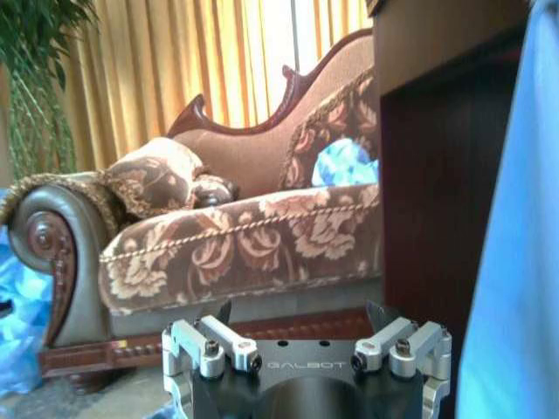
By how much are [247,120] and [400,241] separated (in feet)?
6.251

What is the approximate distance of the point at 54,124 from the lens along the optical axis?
193.7 centimetres

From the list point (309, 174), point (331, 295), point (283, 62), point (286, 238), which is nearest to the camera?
point (286, 238)

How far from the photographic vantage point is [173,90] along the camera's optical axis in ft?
7.550

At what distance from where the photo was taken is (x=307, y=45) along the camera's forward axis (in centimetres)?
228.5

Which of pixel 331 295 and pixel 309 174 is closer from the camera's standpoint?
pixel 331 295

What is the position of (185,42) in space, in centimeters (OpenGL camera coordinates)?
(-78.2, 104.4, -228.8)

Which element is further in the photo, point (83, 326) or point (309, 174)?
point (309, 174)

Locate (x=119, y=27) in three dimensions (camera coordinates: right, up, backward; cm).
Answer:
(-130.4, 112.2, -225.6)

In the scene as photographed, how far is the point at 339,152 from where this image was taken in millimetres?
1323

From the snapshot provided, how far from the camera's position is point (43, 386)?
1.148m

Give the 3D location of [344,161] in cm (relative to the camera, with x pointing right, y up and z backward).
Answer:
(27.9, 17.8, -128.0)

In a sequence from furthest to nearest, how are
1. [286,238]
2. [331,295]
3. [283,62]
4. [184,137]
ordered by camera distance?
[283,62], [184,137], [331,295], [286,238]

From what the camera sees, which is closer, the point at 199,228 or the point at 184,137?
the point at 199,228

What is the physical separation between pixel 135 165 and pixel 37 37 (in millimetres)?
1373

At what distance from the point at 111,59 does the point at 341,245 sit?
7.575 feet

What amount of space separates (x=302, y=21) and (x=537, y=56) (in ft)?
7.719

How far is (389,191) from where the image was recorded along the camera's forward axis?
0.568 meters

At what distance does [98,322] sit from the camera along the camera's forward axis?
100.7cm

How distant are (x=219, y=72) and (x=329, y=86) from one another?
97.5cm

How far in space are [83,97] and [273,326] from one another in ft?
7.456

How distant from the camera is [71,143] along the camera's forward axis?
2014mm

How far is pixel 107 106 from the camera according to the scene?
7.527 ft
